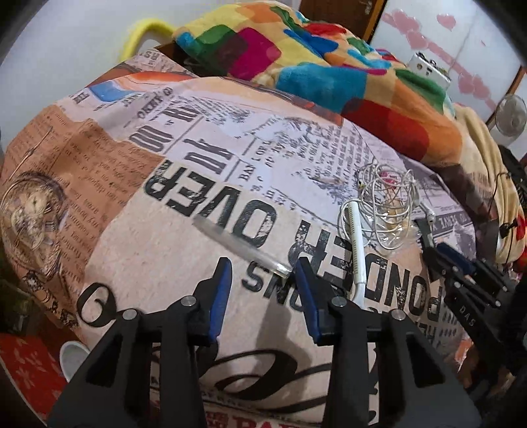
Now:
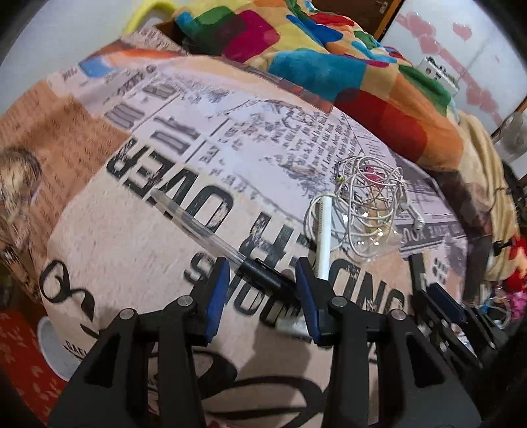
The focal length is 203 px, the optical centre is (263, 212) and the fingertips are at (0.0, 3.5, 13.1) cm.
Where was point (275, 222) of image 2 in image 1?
[314, 228]
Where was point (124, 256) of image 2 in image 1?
[178, 273]
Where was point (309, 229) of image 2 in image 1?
[343, 231]
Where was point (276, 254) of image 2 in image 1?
[319, 255]
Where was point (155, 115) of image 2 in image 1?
[184, 137]
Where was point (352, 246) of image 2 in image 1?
[379, 241]
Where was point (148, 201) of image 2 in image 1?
[195, 220]
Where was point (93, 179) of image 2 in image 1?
[130, 201]
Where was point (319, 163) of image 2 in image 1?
[341, 172]
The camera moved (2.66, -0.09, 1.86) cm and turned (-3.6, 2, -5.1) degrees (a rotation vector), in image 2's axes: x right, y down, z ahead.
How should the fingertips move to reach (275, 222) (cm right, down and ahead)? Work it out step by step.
Same point in image 1: (314, 228)
Lens distortion: small
With the camera's turn undone = (314, 228) rotated by (3.6, -2, 5.1) degrees = (305, 219)
Parallax in x = 305 - 275 = 30 px
Pixels from centre = 305 - 263 = 42 px
Depth = (focal length * move right - pixels from centre * move ahead) / parallax = (203 * 2.66 - 42 * 1.86) / 30 = (539.98 - 78.12) / 30 = 461.86 / 30 = 15.4 cm
Right of the camera = (x - centre x) * depth / focal length = (275 - 263) * 15.4 / 203 = 0.9 cm
Down from the camera = (y - centre y) * depth / focal length = (222 - 212) * 15.4 / 203 = 0.8 cm
From the fingertips = (right, down, depth) - fingertips = (0.9, 0.8, 15.4) - (0.0, 3.5, 13.1) = (0.9, -2.7, 2.3) cm
Would the fingertips close on that exact spot? no
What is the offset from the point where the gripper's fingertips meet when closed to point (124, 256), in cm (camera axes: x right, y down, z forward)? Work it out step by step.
Same point in image 1: (178, 273)
Lens distortion: too large to triangulate
Estimated depth ~ 11.1 cm
Right of the camera ~ -9.4 cm
Down from the camera ~ 3.0 cm
From the fingertips = (right, down, depth) - fingertips = (-9.4, 3.0, 11.1) - (0.0, 3.5, 13.1) = (-9.4, -0.5, -2.0) cm
Would the fingertips close on that exact spot? no
